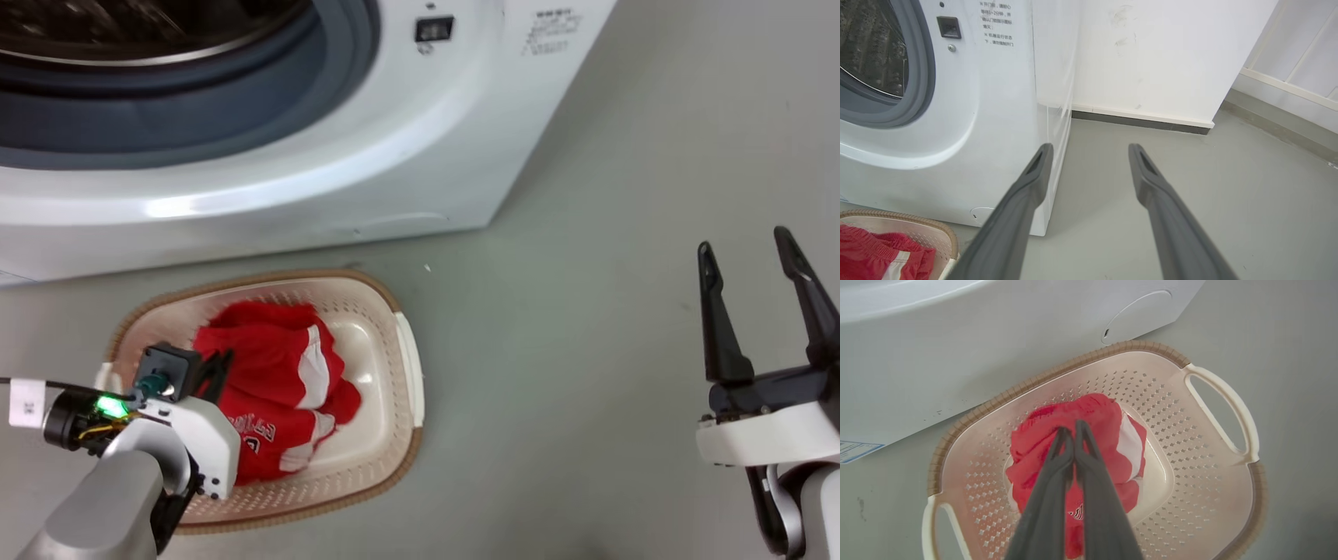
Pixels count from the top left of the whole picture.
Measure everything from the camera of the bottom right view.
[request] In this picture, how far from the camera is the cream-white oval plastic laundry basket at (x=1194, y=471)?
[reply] About 322 mm
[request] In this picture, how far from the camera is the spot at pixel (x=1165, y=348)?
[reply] About 238 mm
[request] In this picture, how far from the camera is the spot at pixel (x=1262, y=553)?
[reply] About 332 mm
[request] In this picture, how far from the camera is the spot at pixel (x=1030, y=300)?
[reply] About 182 mm
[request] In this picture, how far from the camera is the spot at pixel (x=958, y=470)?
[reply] About 208 mm
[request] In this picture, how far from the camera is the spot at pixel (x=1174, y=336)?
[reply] About 409 mm
